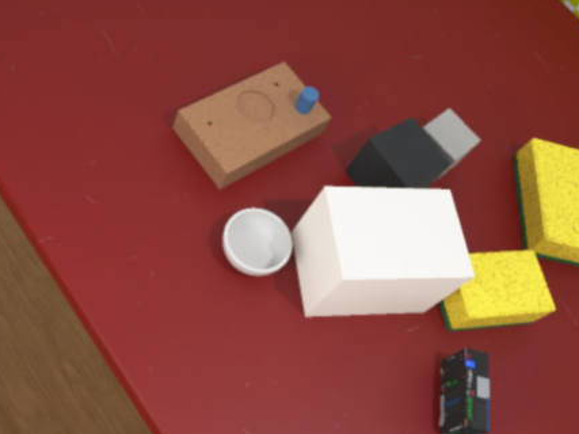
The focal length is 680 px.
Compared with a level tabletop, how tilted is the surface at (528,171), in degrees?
90

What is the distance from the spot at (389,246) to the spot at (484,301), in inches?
4.5

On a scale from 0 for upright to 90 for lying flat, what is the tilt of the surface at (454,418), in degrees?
0

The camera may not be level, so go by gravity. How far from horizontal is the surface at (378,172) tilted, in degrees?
90

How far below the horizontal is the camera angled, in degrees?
57

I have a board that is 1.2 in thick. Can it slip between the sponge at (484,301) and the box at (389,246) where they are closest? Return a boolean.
False

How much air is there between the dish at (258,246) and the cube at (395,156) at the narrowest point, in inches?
3.8

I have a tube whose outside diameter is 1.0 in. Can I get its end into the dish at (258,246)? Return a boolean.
True

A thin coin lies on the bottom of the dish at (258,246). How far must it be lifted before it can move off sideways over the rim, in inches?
0.8

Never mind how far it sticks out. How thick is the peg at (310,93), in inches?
0.6

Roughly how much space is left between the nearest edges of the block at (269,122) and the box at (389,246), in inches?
2.5

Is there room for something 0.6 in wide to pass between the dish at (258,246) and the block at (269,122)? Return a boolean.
True

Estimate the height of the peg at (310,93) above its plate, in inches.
0.8

